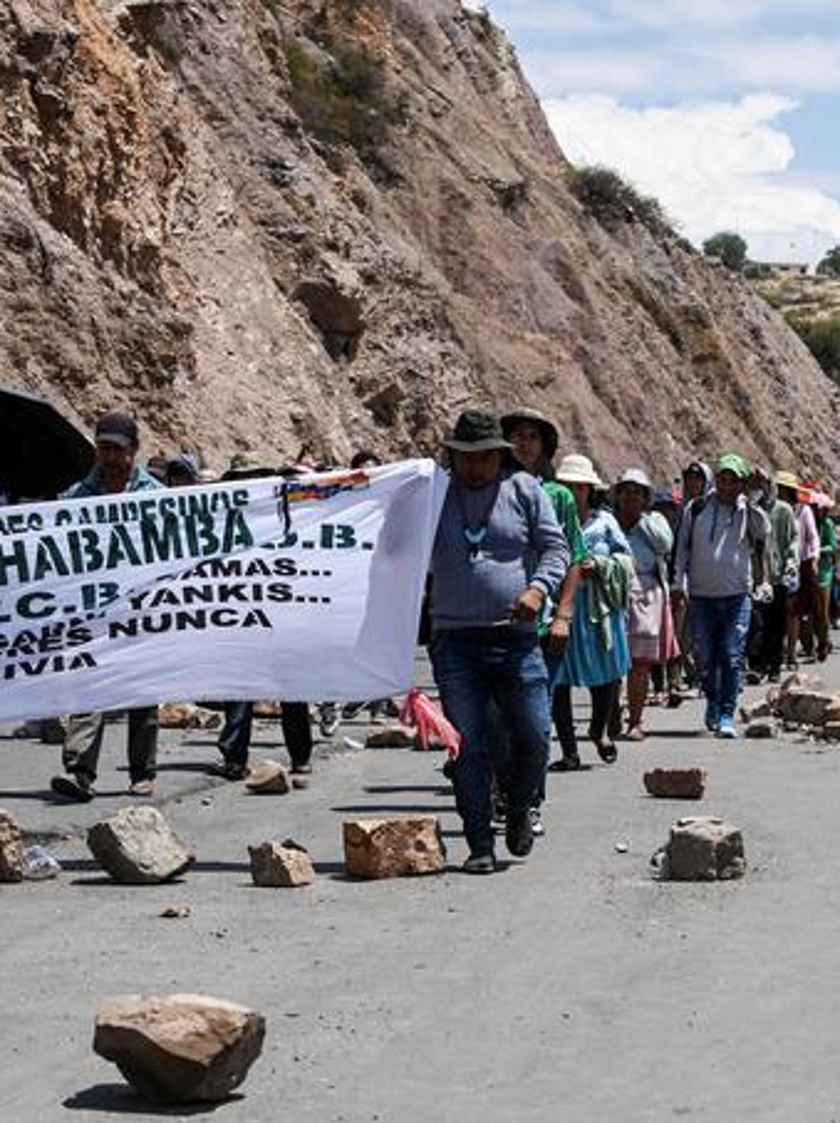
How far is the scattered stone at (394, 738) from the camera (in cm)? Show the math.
Endpoints: (363, 743), (417, 743)
Real span: about 36.2 cm
Apparent span = 417 - 363 = 54 px
Focal length: about 2510 px
Distance from the camera = focal length * real span / apparent span = 2510 * 36.2 / 54 = 1682.6 cm
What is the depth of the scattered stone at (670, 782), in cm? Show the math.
Endpoints: (643, 783), (706, 783)
Real span: about 34.0 cm
Apparent span = 706 - 643 = 63 px
Distance from the camera = focal length * real span / apparent span = 2510 * 34.0 / 63 = 1354.6 cm
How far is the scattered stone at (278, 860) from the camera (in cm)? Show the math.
Endpoints: (249, 863), (314, 863)
Real span: about 26.3 cm
Apparent span = 314 - 249 = 65 px
Distance from the camera = focal length * real span / apparent span = 2510 * 26.3 / 65 = 1015.6 cm
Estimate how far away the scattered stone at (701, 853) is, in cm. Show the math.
Endpoints: (656, 857), (746, 856)
Real span: about 37.1 cm
Apparent span = sqrt((746 - 656)^2 + (857 - 856)^2) = 90 px
Distance from the camera = focal length * real span / apparent span = 2510 * 37.1 / 90 = 1034.7 cm
